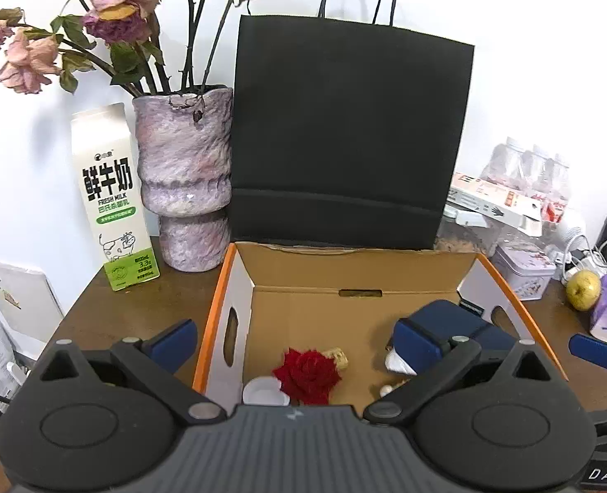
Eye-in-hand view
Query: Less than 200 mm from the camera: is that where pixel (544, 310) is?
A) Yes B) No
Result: B
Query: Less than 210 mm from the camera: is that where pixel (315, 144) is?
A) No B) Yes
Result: A
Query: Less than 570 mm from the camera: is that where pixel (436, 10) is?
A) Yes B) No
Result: A
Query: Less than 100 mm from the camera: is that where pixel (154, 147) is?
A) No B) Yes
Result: A
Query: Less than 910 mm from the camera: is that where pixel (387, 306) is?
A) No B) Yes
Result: B
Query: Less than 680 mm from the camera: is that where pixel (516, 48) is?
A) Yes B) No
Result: A
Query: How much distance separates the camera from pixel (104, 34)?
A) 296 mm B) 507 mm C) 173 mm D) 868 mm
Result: C
